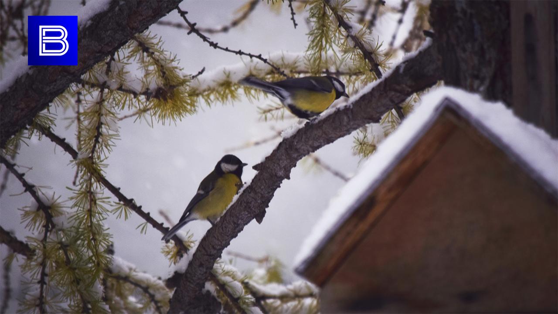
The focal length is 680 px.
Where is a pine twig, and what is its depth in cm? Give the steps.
Position in the image: (120, 194)
Opposite edges: (38, 125), (233, 298)
Span in the image = sqrt((233 - 38)**2 + (298 - 125)**2) = 261 px
True span ~ 30.2 cm
Depth = focal length * true span / span in the image = 680 * 30.2 / 261 = 78.7 cm
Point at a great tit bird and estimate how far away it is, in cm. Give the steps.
Position in the image: (302, 93)
Opposite edges: (240, 82), (347, 97)
Span in the image = sqrt((347 - 240)**2 + (97 - 82)**2) = 108 px
True span ~ 14.3 cm
Depth = focal length * true span / span in the image = 680 * 14.3 / 108 = 90.0 cm
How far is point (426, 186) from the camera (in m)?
0.49
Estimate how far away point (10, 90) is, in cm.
74.5
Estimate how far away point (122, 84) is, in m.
0.81
